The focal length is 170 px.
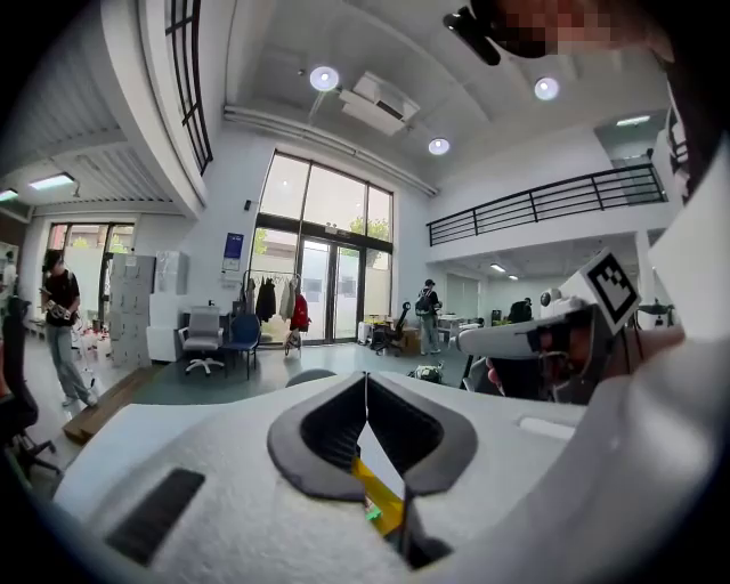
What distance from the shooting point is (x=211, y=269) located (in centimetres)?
244.4

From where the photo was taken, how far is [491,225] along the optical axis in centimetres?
381.9

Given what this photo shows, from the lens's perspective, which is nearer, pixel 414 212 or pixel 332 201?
pixel 332 201

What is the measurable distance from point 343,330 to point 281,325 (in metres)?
1.51

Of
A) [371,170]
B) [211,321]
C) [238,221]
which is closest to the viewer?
[211,321]

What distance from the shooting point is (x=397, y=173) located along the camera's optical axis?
4.57 meters

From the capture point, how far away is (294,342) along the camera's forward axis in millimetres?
3041

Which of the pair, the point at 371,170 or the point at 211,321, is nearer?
the point at 211,321

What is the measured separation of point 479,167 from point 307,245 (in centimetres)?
535.3

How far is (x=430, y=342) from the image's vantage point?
3765mm

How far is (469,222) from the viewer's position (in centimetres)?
431.2

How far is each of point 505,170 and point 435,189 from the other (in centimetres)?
233.2

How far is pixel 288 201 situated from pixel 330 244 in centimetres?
142.1

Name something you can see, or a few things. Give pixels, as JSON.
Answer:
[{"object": "round ceiling lamps", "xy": [324, 76]}]

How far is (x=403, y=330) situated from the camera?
154.57 inches

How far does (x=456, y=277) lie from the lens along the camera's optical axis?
6.18 m

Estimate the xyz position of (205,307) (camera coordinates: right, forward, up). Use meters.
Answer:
(-2.400, 2.071, -0.290)

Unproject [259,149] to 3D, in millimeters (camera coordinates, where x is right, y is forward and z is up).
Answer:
(-2319, 2862, 3067)
